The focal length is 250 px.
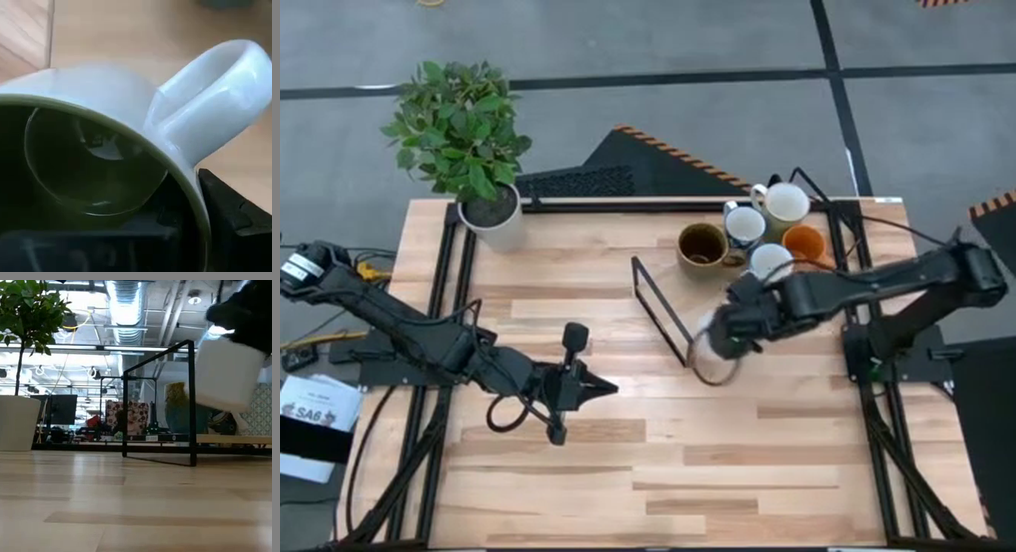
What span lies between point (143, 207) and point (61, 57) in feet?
0.59

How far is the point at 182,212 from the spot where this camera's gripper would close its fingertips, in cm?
4.0

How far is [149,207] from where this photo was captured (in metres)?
0.07

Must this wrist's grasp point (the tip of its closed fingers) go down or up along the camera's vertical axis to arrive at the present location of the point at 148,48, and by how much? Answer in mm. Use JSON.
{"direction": "up", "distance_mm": 88}

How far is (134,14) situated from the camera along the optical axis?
0.20m

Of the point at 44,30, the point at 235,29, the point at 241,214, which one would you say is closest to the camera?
the point at 241,214

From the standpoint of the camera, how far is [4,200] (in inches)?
5.15

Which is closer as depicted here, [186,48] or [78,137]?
[78,137]

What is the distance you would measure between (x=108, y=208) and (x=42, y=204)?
3.5 centimetres

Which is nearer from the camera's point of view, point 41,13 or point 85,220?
point 85,220

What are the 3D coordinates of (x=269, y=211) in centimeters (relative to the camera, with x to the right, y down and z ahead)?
(12.9, 7.3, 22.0)

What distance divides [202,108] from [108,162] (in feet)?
0.25

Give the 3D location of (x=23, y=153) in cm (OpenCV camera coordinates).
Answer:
(-6.0, 0.9, 14.0)

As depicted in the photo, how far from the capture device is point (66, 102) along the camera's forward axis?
0.212ft

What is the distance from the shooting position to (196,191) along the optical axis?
0.222 feet

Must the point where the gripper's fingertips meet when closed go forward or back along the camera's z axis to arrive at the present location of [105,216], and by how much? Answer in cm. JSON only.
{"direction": "forward", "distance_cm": 3.7}

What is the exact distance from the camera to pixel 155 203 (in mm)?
71

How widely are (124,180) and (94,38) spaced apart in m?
0.12

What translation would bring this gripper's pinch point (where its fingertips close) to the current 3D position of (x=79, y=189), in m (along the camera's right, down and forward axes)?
(-0.057, 0.011, 0.038)

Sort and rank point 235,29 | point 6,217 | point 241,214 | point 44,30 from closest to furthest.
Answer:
point 241,214, point 6,217, point 235,29, point 44,30

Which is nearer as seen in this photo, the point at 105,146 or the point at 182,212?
the point at 182,212

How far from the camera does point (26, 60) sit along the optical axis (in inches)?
9.88

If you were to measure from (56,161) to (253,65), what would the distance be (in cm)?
11.2

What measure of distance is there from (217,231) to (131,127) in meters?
0.04

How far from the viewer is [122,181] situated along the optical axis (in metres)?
0.14

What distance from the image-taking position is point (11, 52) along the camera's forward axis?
25.3 cm

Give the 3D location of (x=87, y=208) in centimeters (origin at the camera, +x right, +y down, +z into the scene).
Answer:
(-2.7, 4.2, 14.5)
